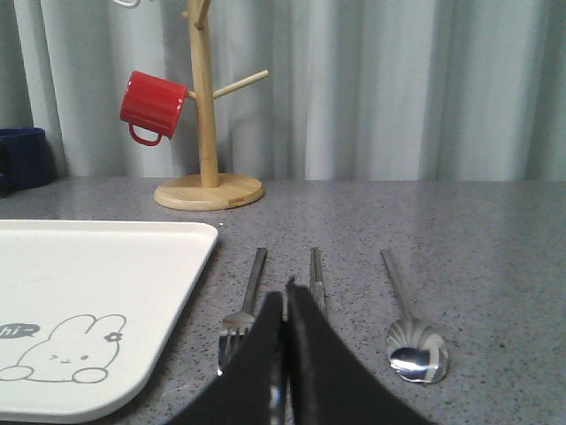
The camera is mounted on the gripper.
Is the white plate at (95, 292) at a distance of less than 500 mm from the tips of the gripper fingers? Answer yes or no.
Yes
